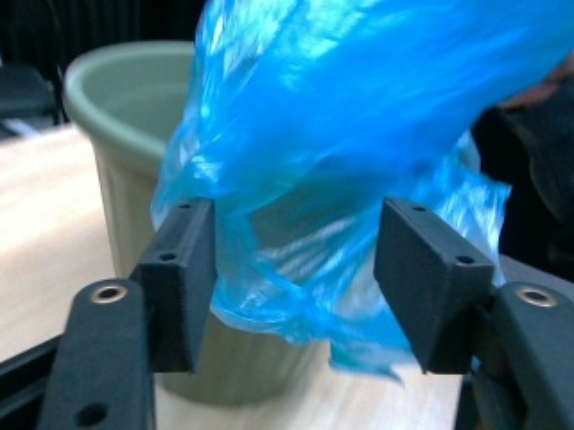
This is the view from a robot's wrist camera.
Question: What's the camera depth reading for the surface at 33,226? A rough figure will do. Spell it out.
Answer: fifteen inches

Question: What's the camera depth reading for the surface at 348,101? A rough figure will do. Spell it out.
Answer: five inches

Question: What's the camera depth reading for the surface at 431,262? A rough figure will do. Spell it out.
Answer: three inches

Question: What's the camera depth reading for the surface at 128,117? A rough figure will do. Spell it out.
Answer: ten inches

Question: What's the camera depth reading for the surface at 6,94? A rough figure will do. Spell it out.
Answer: forty inches

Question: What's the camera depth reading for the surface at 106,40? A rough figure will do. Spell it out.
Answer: eighty-six inches

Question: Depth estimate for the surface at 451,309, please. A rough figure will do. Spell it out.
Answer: three inches

